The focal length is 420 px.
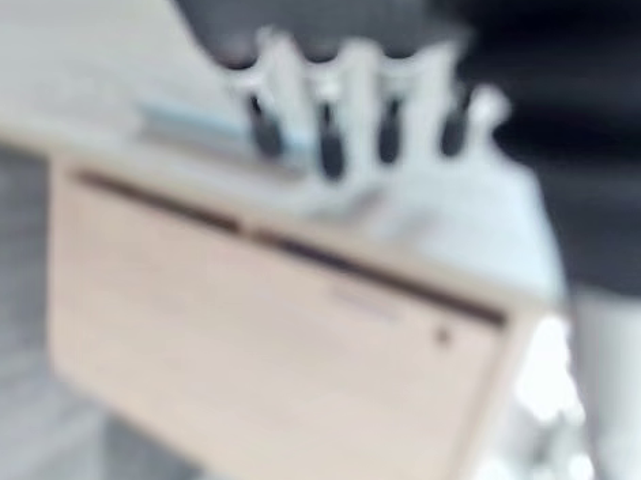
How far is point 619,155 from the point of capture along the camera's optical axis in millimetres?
85

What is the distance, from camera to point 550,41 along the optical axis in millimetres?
85

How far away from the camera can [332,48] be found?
153mm

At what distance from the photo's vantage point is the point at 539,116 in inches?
3.80

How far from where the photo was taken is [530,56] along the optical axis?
3.49 inches

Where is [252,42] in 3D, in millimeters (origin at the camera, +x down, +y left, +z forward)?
(-61, 20, 147)

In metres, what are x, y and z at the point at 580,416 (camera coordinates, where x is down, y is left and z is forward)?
(0.063, -0.093, 0.138)

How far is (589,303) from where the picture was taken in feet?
0.377

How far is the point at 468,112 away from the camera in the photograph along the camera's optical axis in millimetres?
180

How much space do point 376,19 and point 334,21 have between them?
0.038 ft

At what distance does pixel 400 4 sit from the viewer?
4.71 inches

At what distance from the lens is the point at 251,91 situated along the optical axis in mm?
178

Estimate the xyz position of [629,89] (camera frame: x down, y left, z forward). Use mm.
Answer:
(-28, -58, 78)
